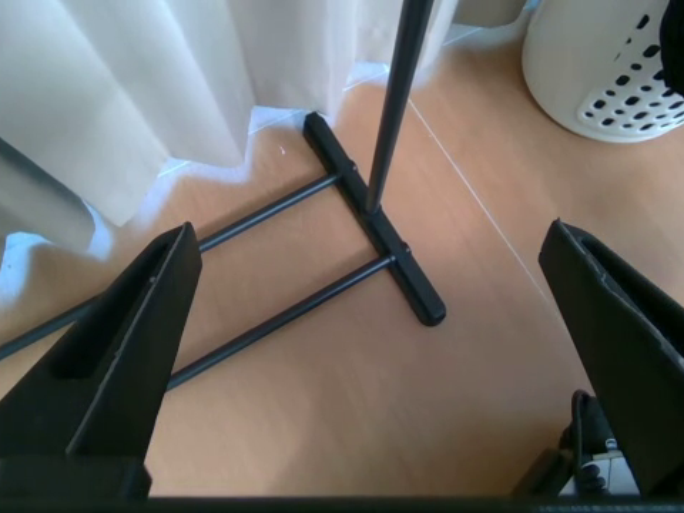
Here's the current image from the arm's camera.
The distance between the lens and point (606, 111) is 72.3 centimetres.
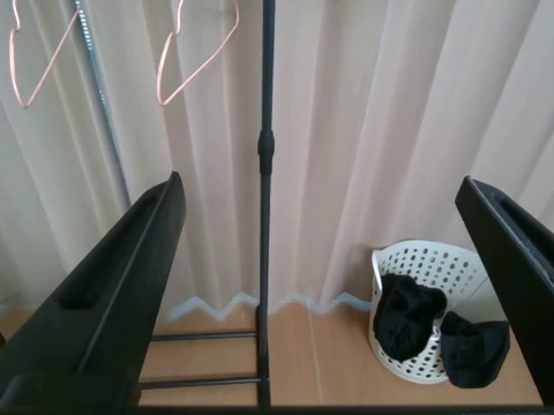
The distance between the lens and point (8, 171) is 101.0 centimetres.
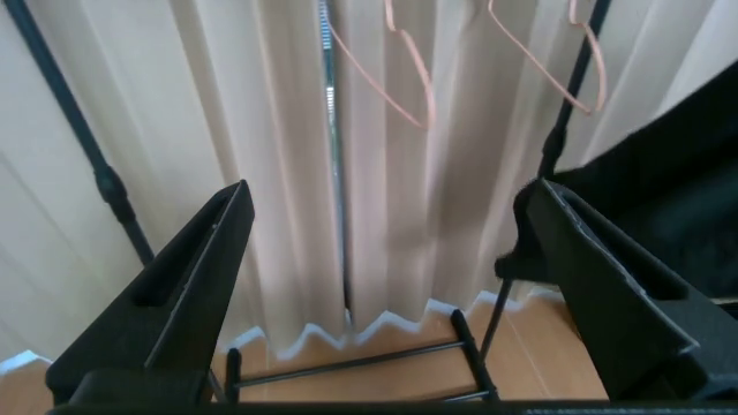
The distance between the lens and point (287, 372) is 117.2 centimetres.
